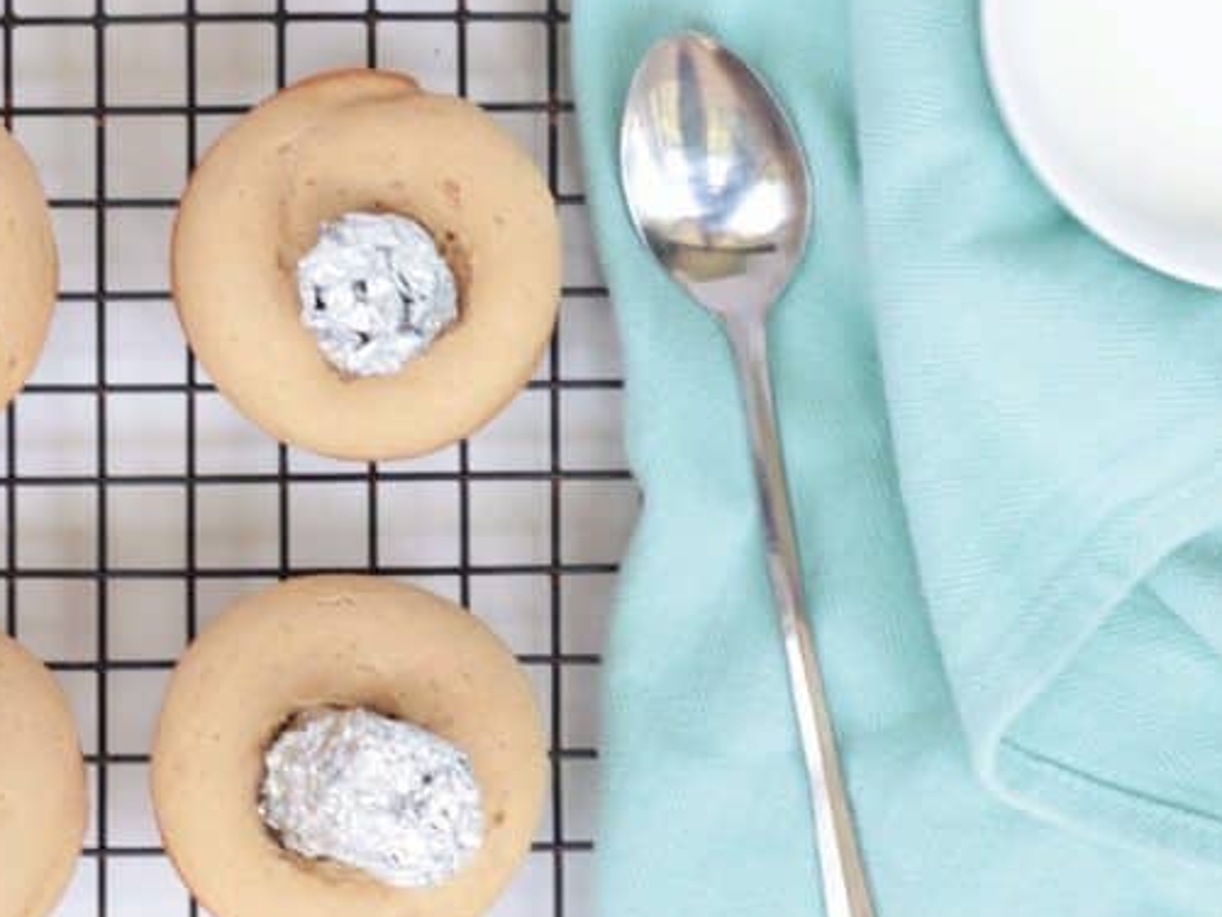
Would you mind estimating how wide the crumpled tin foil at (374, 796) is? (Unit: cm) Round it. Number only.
2
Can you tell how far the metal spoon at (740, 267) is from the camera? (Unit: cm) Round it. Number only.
57
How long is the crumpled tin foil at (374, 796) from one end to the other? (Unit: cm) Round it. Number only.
3
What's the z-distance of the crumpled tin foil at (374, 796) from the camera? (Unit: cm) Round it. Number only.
53
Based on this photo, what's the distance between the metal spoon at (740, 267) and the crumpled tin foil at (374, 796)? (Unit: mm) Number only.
101
